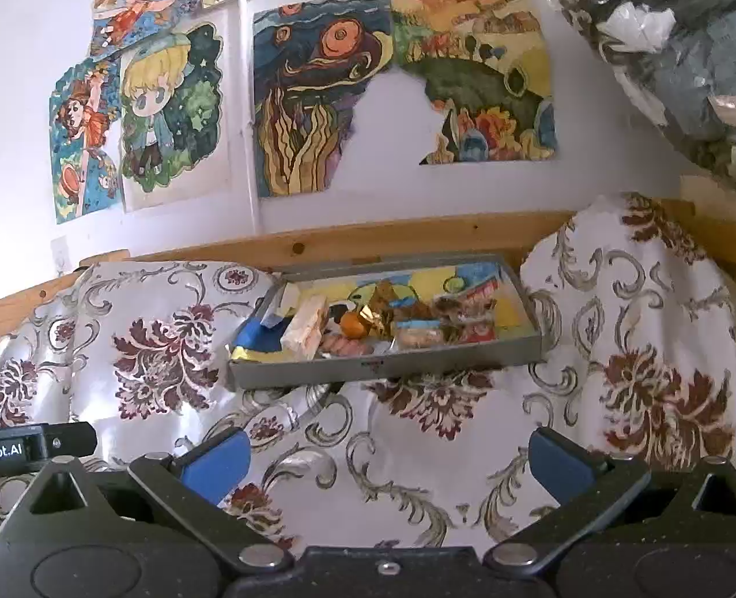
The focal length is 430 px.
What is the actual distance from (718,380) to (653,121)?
415 millimetres

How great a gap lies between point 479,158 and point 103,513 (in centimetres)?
72.5

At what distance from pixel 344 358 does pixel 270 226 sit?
0.397 meters

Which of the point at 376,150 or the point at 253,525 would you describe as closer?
the point at 253,525

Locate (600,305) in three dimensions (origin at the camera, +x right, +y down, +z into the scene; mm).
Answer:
(239, 4, 399)

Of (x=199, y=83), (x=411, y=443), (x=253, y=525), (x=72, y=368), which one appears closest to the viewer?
(x=253, y=525)

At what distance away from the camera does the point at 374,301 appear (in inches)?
20.97

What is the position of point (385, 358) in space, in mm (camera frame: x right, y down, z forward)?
(18, 62, 446)

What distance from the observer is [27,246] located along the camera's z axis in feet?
2.840

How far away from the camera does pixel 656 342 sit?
1.017ft

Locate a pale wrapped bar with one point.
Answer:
[305, 322]

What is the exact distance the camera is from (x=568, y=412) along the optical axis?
37.9 cm

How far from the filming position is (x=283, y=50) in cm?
68.2

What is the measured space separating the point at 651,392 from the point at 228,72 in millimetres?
818

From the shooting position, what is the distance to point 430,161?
2.297 feet

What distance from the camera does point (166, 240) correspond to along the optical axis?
797mm

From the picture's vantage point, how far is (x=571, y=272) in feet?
1.607

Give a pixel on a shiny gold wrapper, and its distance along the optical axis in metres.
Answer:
[374, 316], 0.504 metres

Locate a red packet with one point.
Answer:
(480, 299)

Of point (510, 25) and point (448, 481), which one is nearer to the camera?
point (448, 481)

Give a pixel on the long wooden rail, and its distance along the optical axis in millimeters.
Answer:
(385, 239), 676 millimeters
